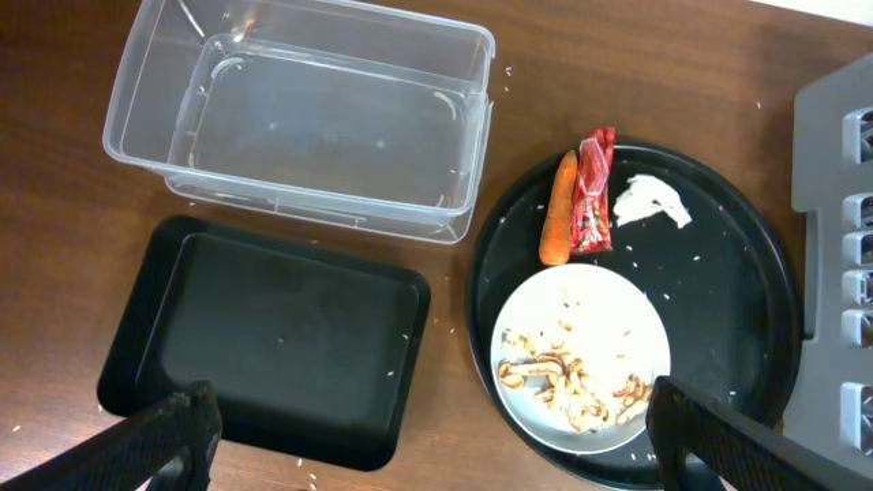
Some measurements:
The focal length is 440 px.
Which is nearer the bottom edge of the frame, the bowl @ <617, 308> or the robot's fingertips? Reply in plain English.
The robot's fingertips are closer to the bottom edge than the bowl @ <617, 308>.
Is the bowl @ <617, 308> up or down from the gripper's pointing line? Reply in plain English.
In the gripper's own frame, the vertical direction toward the bowl @ <617, 308> is down.
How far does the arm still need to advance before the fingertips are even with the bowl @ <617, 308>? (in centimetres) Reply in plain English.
Along the tool axis, the bowl @ <617, 308> sits beyond the tool tip by 31.8cm.
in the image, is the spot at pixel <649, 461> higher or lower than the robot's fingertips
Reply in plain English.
In the image, the spot at pixel <649, 461> appears lower than the robot's fingertips.
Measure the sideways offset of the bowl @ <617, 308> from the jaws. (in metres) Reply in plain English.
Relative to the jaws, the side-to-side position of the bowl @ <617, 308> is 0.187m to the right.
